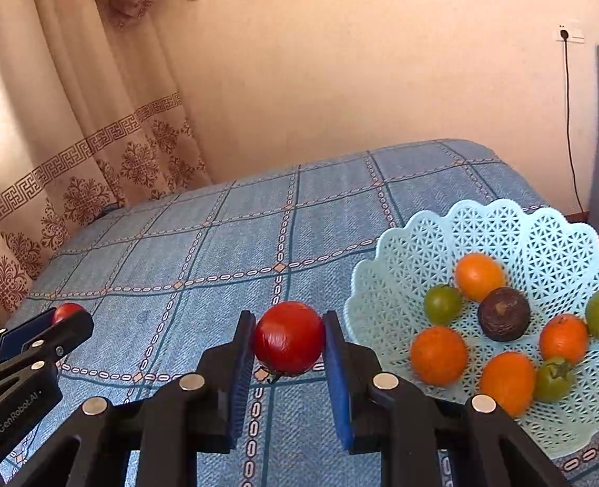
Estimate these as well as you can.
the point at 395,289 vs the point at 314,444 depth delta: 51 mm
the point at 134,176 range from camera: 821 mm
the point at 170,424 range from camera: 61 mm
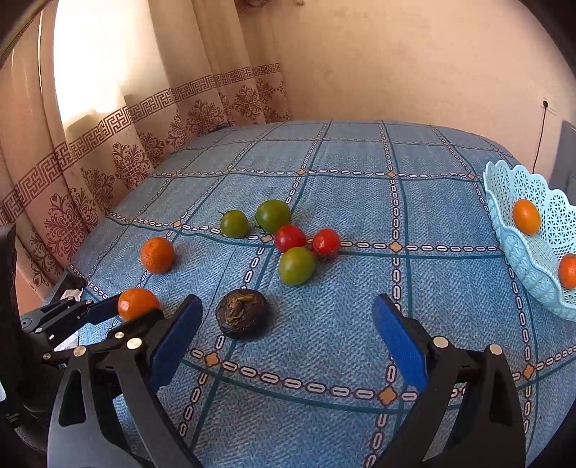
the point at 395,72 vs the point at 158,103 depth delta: 291 mm
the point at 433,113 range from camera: 768 mm
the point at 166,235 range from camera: 247 mm
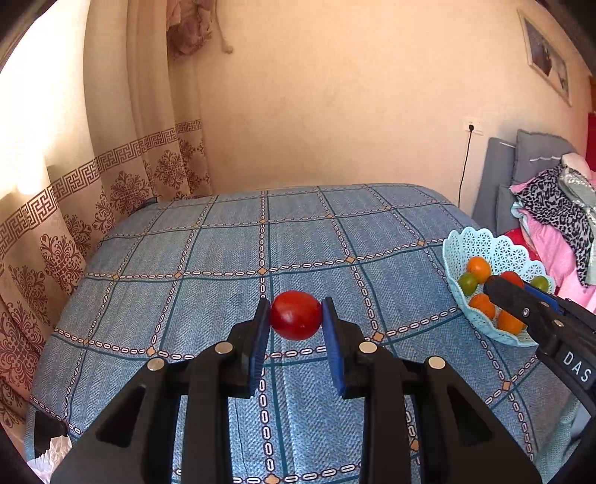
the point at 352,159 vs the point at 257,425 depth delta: 936 mm
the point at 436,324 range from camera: 222 mm
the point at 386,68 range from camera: 801 mm
